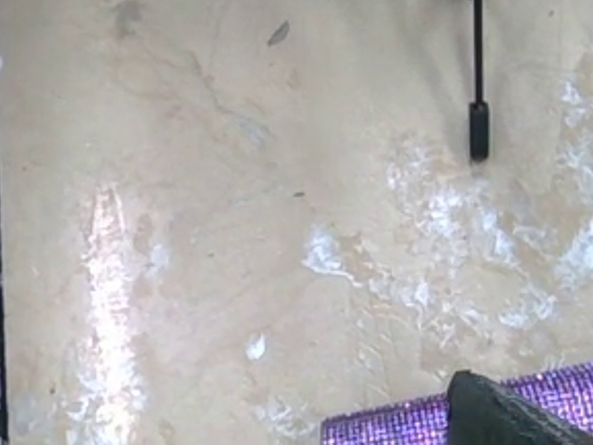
Q: Which is at less depth: the spot at column 37, row 165 or the spot at column 575, row 292?
A. the spot at column 37, row 165
B. the spot at column 575, row 292
A: B. the spot at column 575, row 292
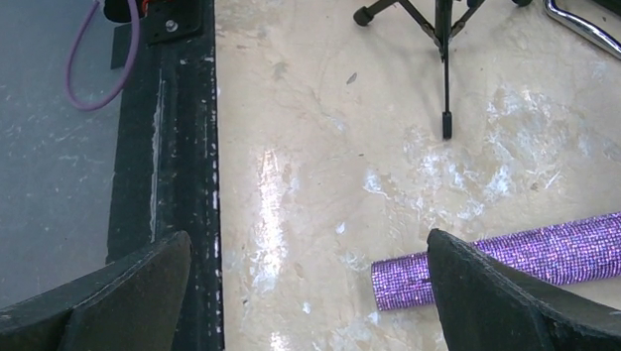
Q: Which is at less depth: the spot at column 445, row 38 or the spot at column 380, row 52?
A. the spot at column 445, row 38
B. the spot at column 380, row 52
A: A. the spot at column 445, row 38
